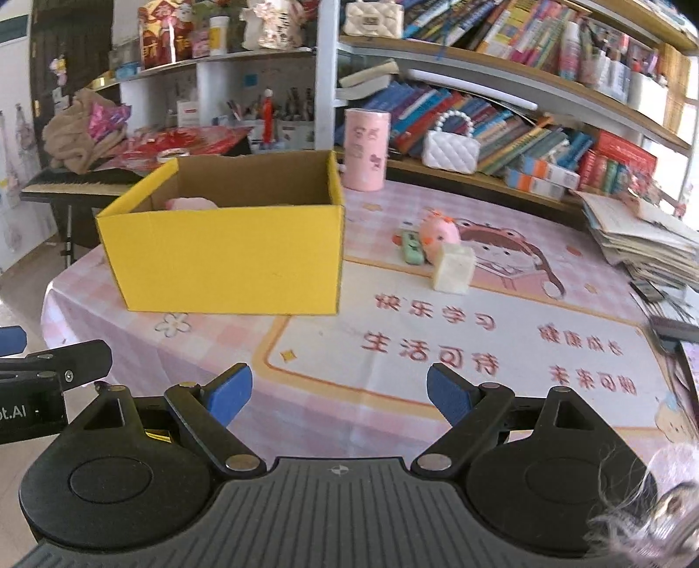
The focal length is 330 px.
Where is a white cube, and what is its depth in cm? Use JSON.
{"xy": [455, 267], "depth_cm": 35.4}
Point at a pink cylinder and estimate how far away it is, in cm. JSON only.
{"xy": [367, 129], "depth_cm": 55.3}
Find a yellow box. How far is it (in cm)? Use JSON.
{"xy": [265, 253], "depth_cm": 28.0}
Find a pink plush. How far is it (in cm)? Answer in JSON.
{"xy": [437, 229], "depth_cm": 40.6}
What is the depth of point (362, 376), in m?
0.271
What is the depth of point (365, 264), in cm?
41.0
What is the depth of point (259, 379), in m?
0.261
